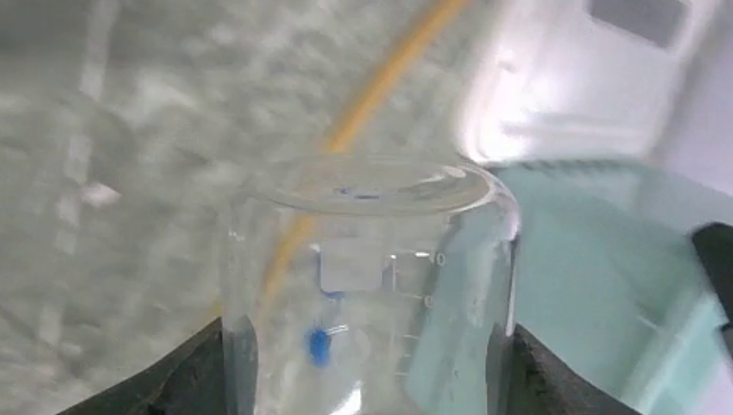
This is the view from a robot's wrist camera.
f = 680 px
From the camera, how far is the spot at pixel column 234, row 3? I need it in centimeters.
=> Around 22.7 centimeters
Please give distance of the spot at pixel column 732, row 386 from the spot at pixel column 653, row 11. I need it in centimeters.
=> Around 45.7 centimeters
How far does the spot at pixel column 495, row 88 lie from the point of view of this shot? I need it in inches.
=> Around 13.4 inches
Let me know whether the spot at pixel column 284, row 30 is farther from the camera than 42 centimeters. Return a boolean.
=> False
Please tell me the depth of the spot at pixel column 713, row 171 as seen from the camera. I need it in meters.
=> Around 0.691 meters
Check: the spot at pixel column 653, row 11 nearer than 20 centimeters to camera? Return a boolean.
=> False
